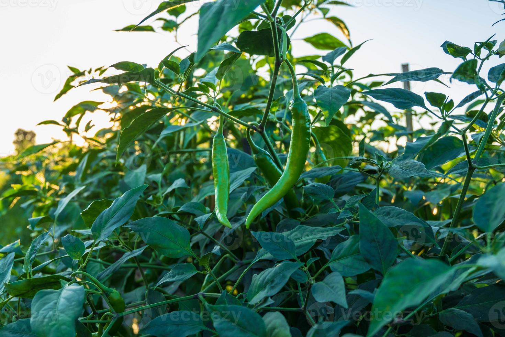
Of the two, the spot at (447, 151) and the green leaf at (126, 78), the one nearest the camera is the green leaf at (126, 78).
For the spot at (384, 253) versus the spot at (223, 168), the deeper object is the spot at (223, 168).
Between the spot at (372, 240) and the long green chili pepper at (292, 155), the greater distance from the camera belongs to the long green chili pepper at (292, 155).
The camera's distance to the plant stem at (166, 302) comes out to 16 inches.
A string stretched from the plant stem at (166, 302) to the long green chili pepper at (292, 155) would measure 6 inches.
